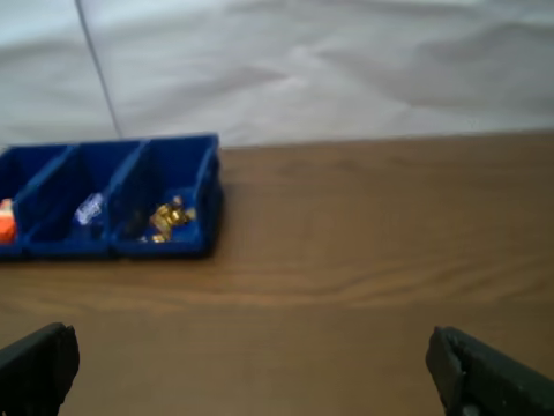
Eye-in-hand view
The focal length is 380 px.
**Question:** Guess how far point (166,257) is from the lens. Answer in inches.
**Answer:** 16.4 inches

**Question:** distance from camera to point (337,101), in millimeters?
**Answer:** 576 millimeters

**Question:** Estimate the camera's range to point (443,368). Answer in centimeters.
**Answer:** 9.5 centimeters

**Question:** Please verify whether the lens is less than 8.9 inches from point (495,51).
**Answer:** No

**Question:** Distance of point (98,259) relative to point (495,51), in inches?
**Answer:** 23.2 inches

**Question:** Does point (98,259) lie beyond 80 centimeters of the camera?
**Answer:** No

